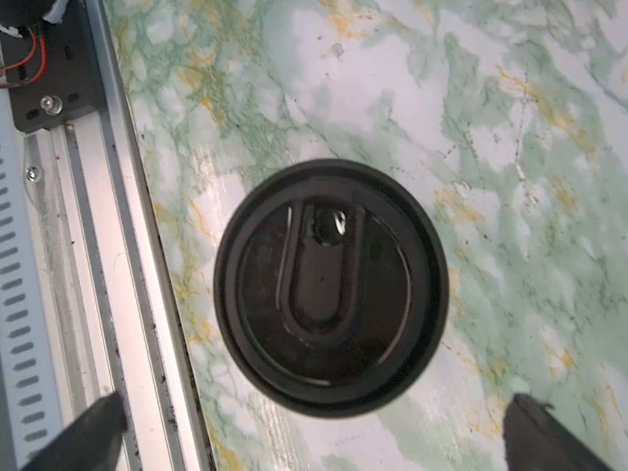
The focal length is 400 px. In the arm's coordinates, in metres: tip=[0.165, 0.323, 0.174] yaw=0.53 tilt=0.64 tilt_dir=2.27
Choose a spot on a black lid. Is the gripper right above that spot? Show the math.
Black lid: pixel (329, 265)
Where the gripper would land: (321, 366)
Error right in the image ≈ 0.003 m
Error up in the image ≈ 0.032 m
Image right, in the arm's axes = (cos(yaw), sin(yaw)) = (cos(0.53), sin(0.53)) = (0.863, 0.506)
Image up, in the arm's axes = (-sin(yaw), cos(yaw)) = (-0.506, 0.863)
Move = error right × image right + error up × image up = 0.003 × (0.863, 0.506) + 0.032 × (-0.506, 0.863) = (-0.014, 0.029) m
Goal = tip + move = (0.165, 0.323) + (-0.014, 0.029) = (0.151, 0.352) m
Distance to move = √((-0.014)² + 0.029²) = 0.032 m
Lined up (within 0.02 m)? 0.032 ≥ 0.02, so no
